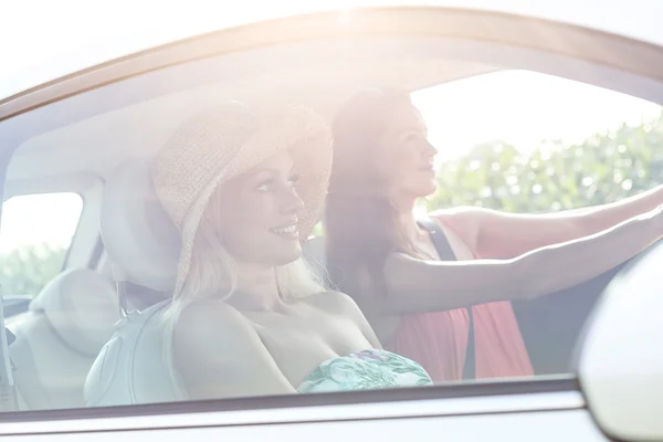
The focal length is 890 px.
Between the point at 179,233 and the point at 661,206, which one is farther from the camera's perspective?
the point at 179,233

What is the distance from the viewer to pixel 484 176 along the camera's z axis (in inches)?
59.8

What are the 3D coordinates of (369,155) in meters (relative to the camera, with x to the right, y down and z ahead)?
(0.07, -0.12, 1.62)

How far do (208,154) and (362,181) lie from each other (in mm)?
311

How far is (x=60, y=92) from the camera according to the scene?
1783mm

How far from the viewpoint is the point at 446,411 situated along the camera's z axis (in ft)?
4.84

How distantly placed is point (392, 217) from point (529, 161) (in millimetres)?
266

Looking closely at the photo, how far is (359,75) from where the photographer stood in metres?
1.62

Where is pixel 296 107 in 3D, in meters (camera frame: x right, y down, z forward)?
(-0.07, -0.21, 1.68)

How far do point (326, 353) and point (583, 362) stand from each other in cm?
51

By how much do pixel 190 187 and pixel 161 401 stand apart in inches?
16.4

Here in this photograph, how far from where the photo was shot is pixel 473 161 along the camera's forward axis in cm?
153

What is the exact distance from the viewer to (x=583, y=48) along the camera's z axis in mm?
1451

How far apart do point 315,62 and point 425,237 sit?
374 mm

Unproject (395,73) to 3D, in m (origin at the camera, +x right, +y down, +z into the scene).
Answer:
(0.11, -0.26, 1.59)

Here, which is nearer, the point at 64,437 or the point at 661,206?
the point at 661,206

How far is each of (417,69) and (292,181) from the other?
12.1 inches

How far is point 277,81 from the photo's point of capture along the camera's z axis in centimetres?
166

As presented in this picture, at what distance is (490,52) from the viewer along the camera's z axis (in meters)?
1.51

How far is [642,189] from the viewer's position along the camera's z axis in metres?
1.47
